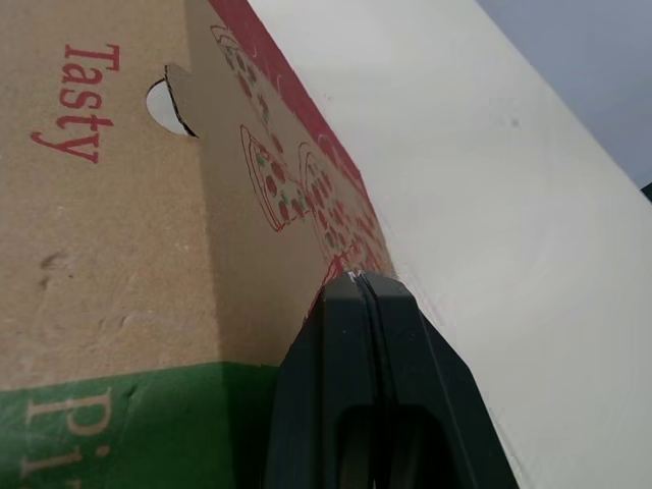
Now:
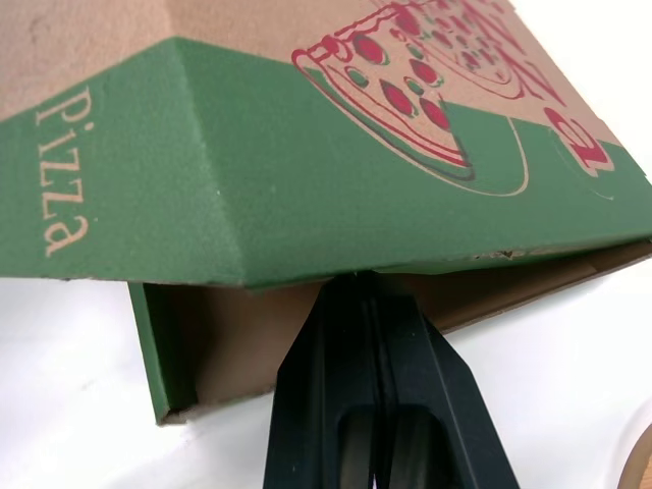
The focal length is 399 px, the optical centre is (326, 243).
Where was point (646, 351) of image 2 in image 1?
out of view
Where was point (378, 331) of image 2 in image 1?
on the gripper
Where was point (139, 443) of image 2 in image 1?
out of view
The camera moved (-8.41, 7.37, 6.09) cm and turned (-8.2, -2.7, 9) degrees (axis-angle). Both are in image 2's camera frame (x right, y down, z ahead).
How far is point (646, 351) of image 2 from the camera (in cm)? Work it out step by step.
Match in image 1: out of view, so can't triangulate
Estimated depth ~ 21.4 cm
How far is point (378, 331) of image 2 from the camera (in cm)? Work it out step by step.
Match in image 1: it moves with the camera, so can't triangulate
Estimated depth ~ 7.1 cm
